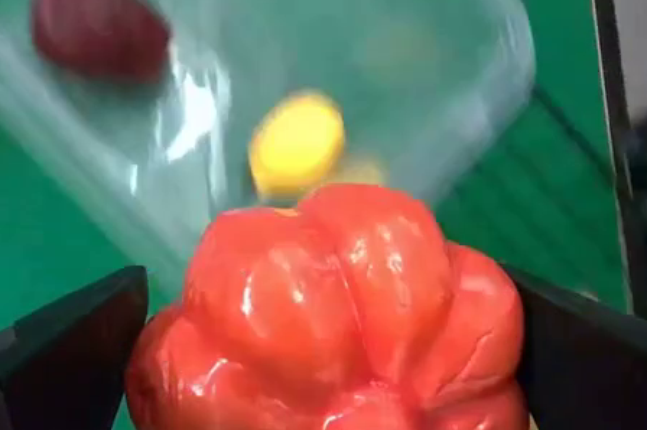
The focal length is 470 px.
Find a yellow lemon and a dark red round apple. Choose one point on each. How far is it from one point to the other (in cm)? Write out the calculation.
Yellow lemon: at (298, 140), depth ≈ 28.4 cm
Dark red round apple: at (98, 32), depth ≈ 24.8 cm
Difference in the image plane ≈ 12.0 cm
Depth difference = 28.4 − 24.8 = 3.6 cm
Straight-line distance = √(difference in the image plane² + depth difference²) = √(12.0² + 3.6²) = 12.5 cm
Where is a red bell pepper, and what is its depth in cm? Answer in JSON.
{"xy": [327, 357], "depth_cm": 7.5}
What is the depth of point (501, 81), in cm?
21.2
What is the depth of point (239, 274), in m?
0.080
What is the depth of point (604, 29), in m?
0.414
